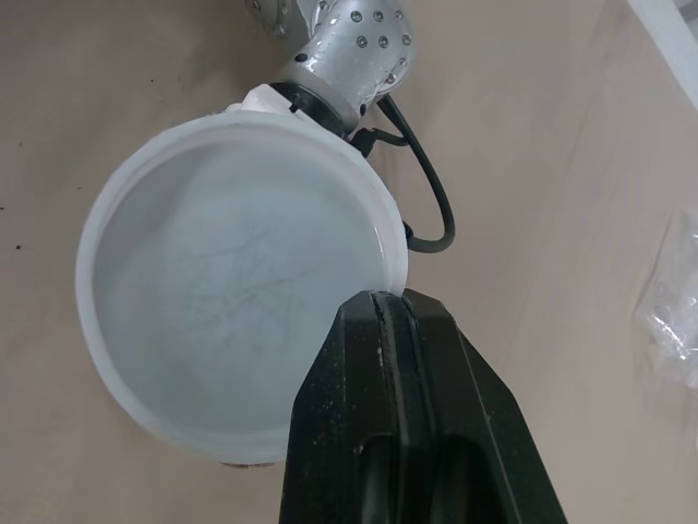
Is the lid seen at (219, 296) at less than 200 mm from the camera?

Yes

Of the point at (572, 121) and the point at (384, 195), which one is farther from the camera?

The point at (572, 121)

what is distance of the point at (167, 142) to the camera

About 91 mm

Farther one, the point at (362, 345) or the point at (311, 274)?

The point at (311, 274)

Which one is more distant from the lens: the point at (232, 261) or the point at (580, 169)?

The point at (580, 169)

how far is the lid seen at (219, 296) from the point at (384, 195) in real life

About 48 mm

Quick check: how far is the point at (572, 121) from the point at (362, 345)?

About 450 mm

